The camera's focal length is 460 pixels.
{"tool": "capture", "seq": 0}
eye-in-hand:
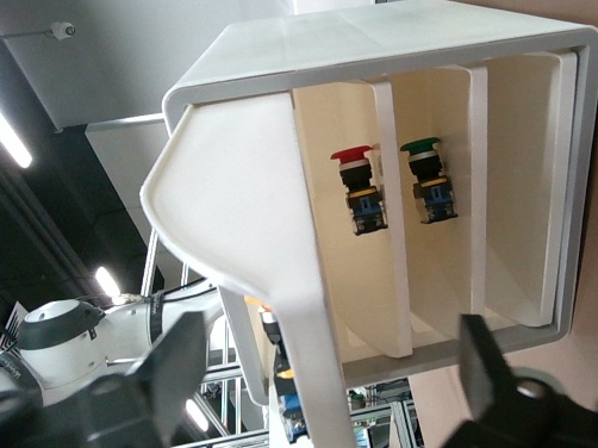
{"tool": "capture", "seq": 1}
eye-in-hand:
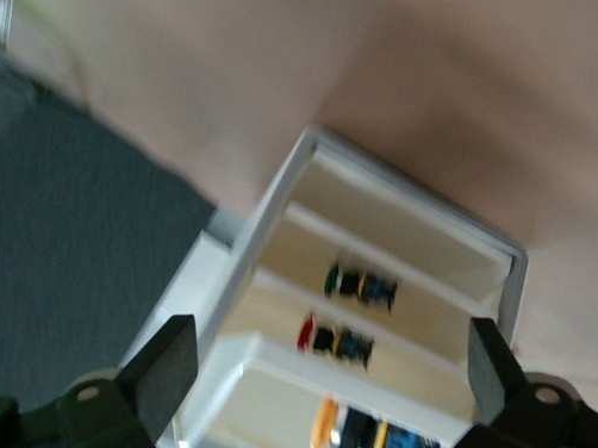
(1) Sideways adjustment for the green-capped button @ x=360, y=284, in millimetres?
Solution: right: 9 millimetres
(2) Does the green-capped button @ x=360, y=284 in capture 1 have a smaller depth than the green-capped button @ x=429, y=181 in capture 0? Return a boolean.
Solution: false
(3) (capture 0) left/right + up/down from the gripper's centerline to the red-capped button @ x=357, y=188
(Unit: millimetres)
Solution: right: 7 millimetres and up: 21 millimetres
